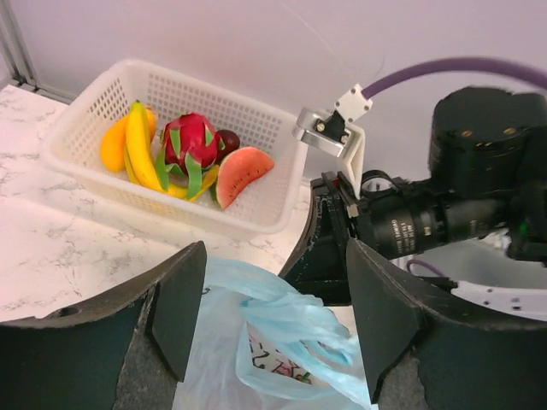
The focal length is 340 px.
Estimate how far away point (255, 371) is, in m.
0.293
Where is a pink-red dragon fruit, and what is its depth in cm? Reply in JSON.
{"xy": [190, 143], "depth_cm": 51.6}
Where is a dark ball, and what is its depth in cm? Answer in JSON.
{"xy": [227, 139], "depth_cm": 59.5}
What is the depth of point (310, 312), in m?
0.227
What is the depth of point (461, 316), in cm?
7.2
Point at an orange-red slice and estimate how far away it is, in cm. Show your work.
Pixel: (242, 172)
Edge pixels: (225, 157), (248, 185)
Size in pixels = √((248 − 225)² + (185 − 157)²) = 36 px
True size ≈ 6.5 cm
Depth = focal length × true size / size in pixels = 340 × 6.5 / 36 = 61.4 cm
